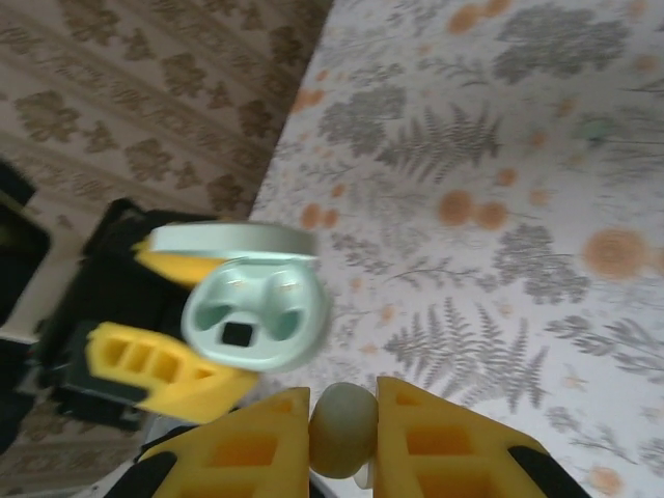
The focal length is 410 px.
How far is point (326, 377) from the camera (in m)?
0.470
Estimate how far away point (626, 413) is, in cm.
28.0
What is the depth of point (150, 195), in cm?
63.4
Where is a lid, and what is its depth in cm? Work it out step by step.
Location: (205, 239)
Opposite edges: (150, 238), (315, 242)
Size in the image = sqrt((315 - 150)^2 + (242 - 238)^2) = 165 px
Actual size ≈ 5.4 cm
Distance from the camera = focal length * actual size / size in the image = 410 * 5.4 / 165 = 13.4 cm
